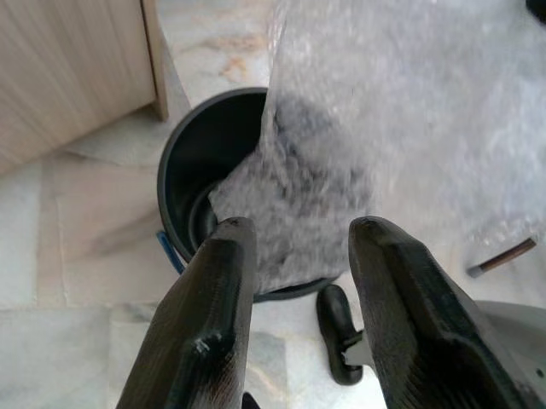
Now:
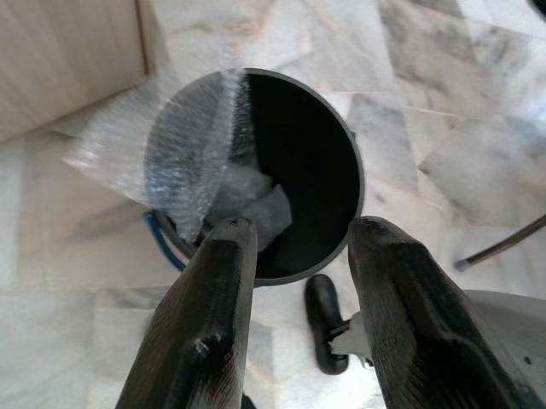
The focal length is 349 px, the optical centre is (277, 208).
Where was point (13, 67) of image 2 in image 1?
[31, 96]
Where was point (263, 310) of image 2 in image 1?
[276, 322]
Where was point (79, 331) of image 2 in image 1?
[96, 346]
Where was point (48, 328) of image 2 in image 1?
[66, 344]
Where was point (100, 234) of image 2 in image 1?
[114, 251]
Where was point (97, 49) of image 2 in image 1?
[109, 74]
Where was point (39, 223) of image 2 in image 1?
[56, 241]
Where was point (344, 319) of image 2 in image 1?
[357, 329]
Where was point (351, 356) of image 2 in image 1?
[365, 367]
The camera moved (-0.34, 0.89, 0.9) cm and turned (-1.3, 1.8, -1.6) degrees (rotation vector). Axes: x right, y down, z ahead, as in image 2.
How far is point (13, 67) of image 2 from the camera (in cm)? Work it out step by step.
In image 1: (31, 96)
Lens distortion: small
Corrected for the turn = (31, 96) rotated by (1.3, -1.8, 1.6) degrees = (16, 77)
Parallax in y = 77 - 67 = 10 px
Pixels from centre = 77 - 208 = -131 px
Depth = (focal length * move down - pixels from centre * move ahead) / parallax = (349 * 0.89 - (-131) * 0.9) / 10 = (310.61 - (-117.9)) / 10 = 428.51 / 10 = 42.9 cm
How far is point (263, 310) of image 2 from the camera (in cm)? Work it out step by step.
In image 1: (276, 322)
Lens distortion: small
Corrected for the turn = (276, 322) rotated by (1.3, -1.8, 1.6) degrees = (262, 313)
Parallax in y = 313 - 310 = 3 px, too small to triangulate
Depth by eye ~ 67.8 cm
